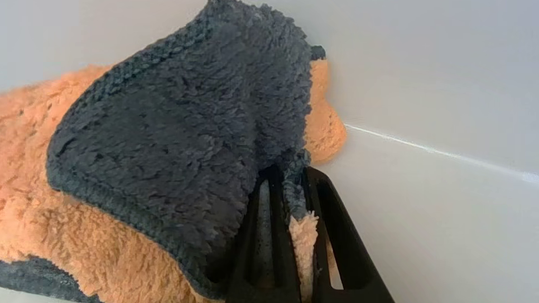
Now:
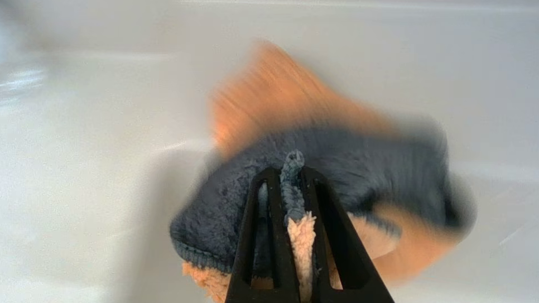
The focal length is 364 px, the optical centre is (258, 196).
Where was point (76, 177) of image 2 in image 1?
out of view
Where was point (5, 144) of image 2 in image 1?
out of view
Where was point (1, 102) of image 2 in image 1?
out of view
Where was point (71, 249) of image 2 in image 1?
out of view
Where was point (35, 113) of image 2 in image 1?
out of view
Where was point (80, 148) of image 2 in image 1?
out of view
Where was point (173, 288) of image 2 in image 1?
out of view
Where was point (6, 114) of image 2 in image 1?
out of view
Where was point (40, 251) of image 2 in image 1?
out of view
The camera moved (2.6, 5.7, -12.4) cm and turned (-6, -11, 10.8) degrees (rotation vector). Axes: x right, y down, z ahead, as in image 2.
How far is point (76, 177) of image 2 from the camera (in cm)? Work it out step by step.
Match in image 1: out of view, so can't triangulate
Depth: about 29.7 cm
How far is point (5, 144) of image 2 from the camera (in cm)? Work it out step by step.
Match in image 1: out of view, so can't triangulate
Depth: about 32.2 cm
